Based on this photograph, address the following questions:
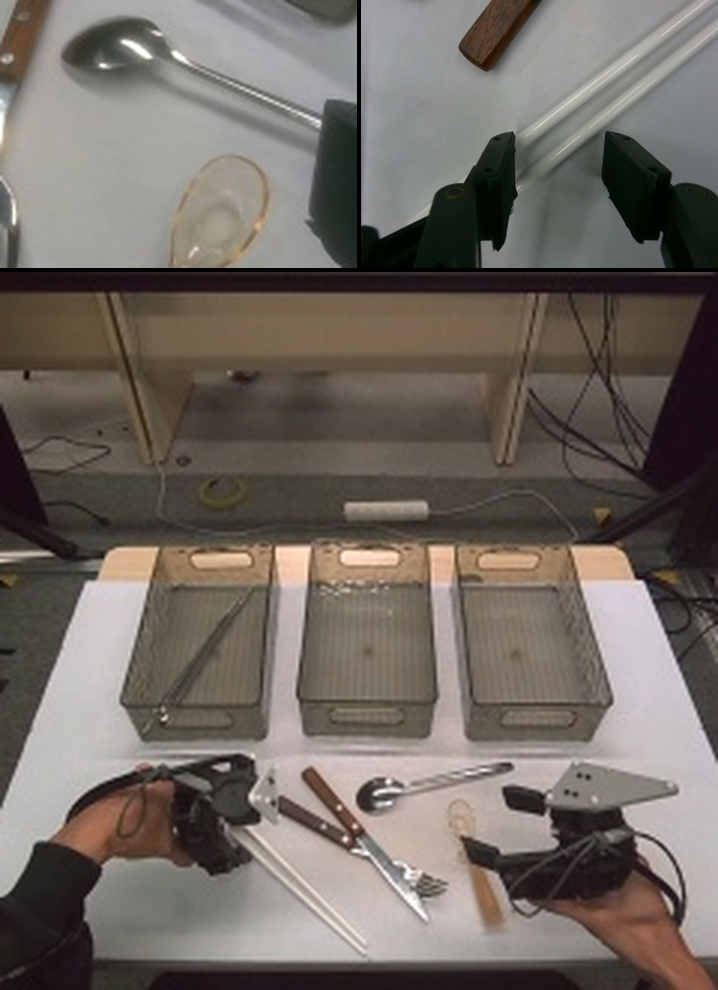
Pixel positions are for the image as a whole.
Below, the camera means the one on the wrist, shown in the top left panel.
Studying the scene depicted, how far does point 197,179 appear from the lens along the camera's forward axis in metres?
0.21

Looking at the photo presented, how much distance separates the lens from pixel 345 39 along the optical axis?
0.827 feet

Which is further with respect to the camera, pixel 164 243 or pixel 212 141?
pixel 212 141

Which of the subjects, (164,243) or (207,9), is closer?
(164,243)

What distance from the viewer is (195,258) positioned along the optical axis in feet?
0.63

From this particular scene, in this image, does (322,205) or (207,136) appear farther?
(207,136)

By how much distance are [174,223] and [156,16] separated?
4.25 inches

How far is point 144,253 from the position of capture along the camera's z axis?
19.3cm

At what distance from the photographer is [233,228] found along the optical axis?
0.655 ft

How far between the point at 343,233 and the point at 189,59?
150 millimetres

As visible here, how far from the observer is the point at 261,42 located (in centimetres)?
25.1

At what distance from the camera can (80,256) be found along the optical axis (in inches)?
7.57

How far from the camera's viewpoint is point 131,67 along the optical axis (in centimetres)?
24.2

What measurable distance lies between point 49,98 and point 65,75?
1.4 centimetres

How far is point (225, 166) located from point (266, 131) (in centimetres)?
2.3

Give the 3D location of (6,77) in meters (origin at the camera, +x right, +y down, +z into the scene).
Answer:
(-0.073, -0.024, 0.227)

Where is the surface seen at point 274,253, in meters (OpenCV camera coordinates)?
(0.030, 0.039, 0.195)
